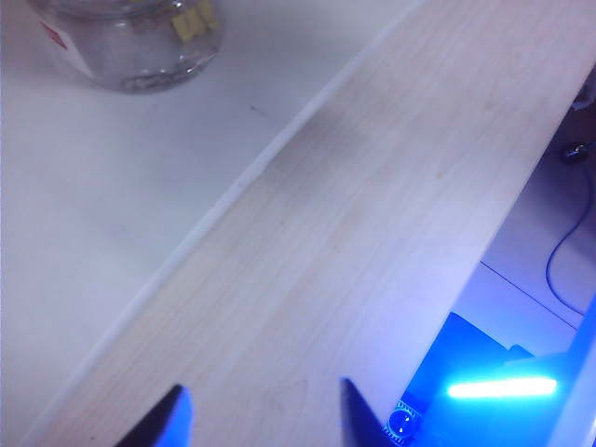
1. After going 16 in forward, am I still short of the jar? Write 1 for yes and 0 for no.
0
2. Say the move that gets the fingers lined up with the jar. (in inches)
3.8 in left, 2.0 in up
